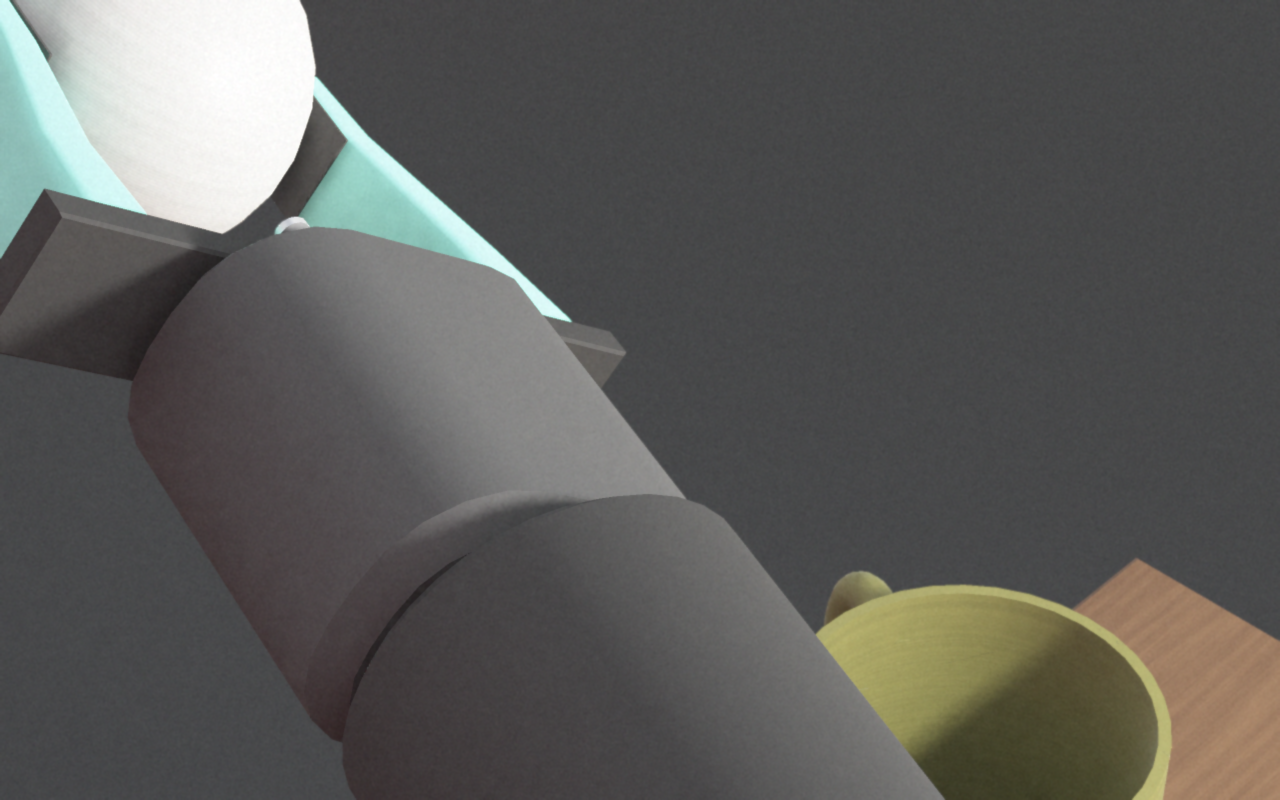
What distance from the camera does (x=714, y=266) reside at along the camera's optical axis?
2.13 meters

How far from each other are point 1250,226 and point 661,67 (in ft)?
1.34

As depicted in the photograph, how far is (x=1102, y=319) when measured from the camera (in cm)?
209.8

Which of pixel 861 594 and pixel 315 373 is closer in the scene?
pixel 315 373

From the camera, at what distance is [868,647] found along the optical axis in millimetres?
843

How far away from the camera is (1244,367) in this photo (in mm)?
2064

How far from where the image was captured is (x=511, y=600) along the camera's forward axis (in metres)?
0.41

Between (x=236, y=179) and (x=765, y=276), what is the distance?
1.62m

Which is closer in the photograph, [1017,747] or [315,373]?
[315,373]

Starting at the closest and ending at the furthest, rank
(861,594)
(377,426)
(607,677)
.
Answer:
(607,677), (377,426), (861,594)

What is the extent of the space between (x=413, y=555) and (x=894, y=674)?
445 millimetres

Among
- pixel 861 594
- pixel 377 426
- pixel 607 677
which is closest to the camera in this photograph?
pixel 607 677

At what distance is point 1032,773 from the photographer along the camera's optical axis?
0.87 meters

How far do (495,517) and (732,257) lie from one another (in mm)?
1719

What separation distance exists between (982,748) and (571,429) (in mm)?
442

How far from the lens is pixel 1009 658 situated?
2.794 feet

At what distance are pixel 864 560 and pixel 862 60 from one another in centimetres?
50.0

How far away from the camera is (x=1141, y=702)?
0.82 metres

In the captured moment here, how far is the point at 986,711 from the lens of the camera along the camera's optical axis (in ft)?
2.84

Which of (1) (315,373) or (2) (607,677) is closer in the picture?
(2) (607,677)

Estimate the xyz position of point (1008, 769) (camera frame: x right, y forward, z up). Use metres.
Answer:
(0.094, 0.875, -0.094)

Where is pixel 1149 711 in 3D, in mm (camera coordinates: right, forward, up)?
(121, 817, -74)

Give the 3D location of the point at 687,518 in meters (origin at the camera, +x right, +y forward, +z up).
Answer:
(0.006, 0.428, -0.015)
